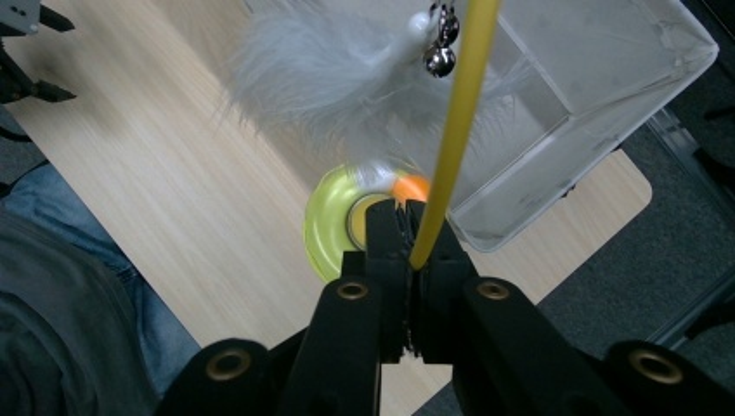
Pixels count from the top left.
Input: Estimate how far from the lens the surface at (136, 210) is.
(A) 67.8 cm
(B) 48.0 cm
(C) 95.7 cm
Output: (B)
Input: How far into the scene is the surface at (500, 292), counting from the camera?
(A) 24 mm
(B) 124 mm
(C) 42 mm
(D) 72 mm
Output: (D)
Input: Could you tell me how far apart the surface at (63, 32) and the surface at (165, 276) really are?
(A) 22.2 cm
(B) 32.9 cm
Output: (B)
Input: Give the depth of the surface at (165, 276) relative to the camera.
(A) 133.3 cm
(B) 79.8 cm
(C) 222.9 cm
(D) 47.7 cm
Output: (D)
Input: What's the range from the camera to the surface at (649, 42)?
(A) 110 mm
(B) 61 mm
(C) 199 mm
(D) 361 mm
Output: (D)
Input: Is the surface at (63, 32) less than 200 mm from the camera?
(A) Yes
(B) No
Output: (B)
